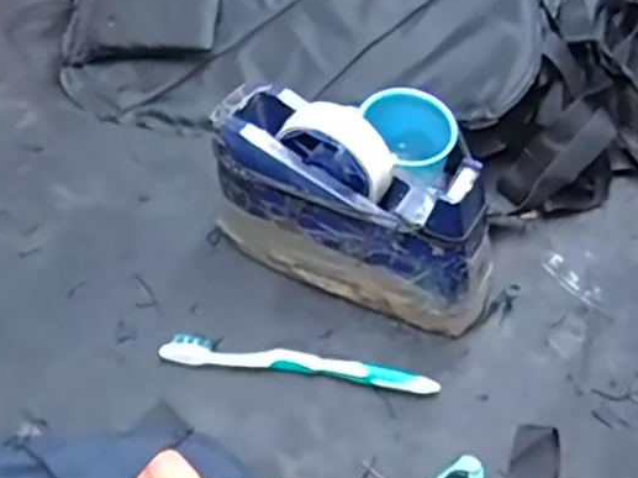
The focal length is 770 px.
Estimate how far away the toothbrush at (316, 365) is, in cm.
50.2
